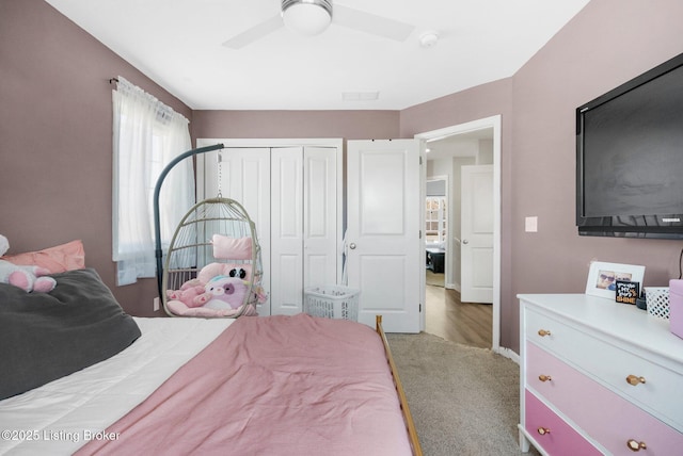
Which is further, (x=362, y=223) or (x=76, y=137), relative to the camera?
(x=362, y=223)

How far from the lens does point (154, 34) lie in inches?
82.7

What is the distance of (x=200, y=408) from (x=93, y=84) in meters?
2.45

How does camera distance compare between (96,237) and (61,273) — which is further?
(96,237)

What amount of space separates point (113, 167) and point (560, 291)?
135 inches

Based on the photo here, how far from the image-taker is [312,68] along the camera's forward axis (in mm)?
2561

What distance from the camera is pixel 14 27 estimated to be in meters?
1.62

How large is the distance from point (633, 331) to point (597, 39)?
170 centimetres

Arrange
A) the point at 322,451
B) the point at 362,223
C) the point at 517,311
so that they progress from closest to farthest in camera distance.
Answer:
the point at 322,451
the point at 517,311
the point at 362,223

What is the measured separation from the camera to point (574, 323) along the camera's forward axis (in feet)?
3.98

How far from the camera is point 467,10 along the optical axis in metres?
1.84

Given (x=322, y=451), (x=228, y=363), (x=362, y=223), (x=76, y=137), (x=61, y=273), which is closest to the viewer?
(x=322, y=451)

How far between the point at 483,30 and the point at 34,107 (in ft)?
9.45

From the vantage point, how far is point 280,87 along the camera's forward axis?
2916 mm

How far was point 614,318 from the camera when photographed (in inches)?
45.9

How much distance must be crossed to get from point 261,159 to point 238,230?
0.88 m

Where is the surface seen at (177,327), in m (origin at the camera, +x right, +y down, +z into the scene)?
(-0.86, 0.53, 1.55)

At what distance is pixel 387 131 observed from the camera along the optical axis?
3498mm

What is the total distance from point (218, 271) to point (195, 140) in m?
1.80

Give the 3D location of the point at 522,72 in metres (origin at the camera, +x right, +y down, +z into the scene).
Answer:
(1.52, -1.30, 2.46)

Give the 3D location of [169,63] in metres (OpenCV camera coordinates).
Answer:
(-1.46, -1.39, 2.48)

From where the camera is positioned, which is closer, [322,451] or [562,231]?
[322,451]

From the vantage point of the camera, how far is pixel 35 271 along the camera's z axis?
125 centimetres
